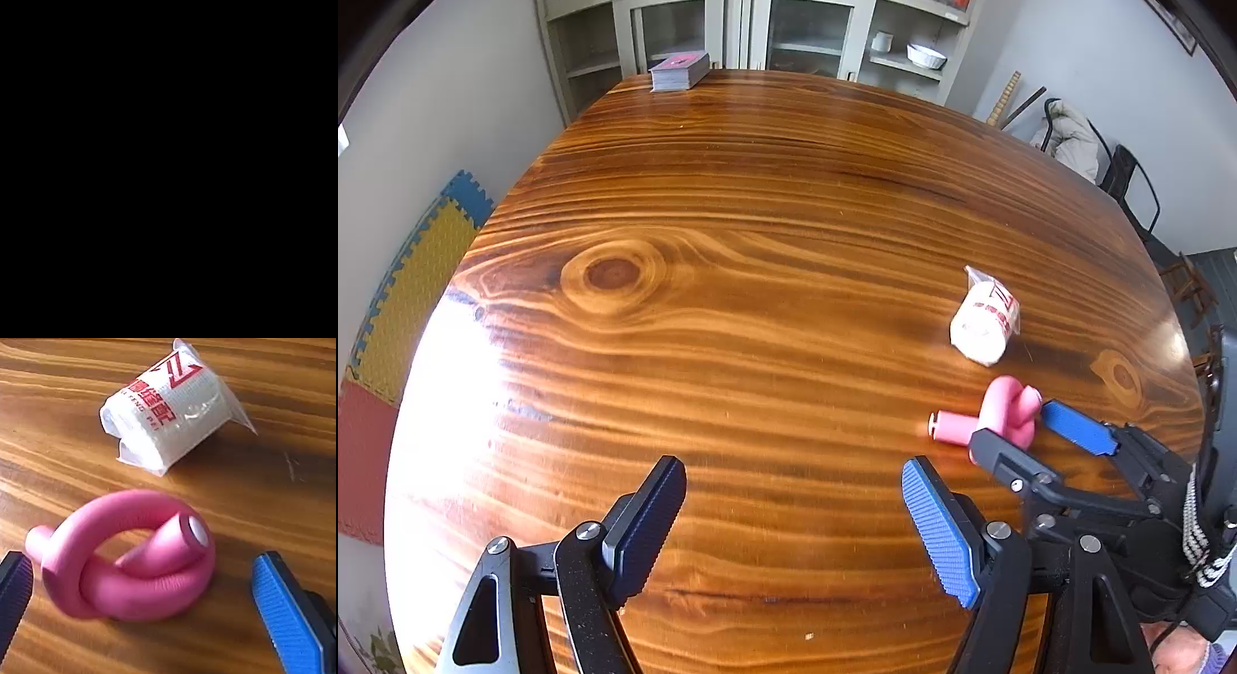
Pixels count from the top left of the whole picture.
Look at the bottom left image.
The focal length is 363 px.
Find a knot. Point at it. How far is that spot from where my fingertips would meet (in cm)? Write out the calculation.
Where the fingertips would meet: pixel (143, 561), depth: about 12.9 cm
Knot: pixel (131, 571), depth: about 11.9 cm
Ahead = object depth - fingertip depth = 11.9 - 12.9 = -1.0 cm
Right of the fingertips: about -0.4 cm
Down from the fingertips: about 0.1 cm
Total distance = sqrt(ahead^2 + right^2 + down^2) = sqrt((-1.0)^2 + (-0.4)^2 + 0.1^2) = 1.1 cm
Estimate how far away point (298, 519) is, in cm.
13.6
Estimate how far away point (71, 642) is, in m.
0.131
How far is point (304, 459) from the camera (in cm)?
14.8
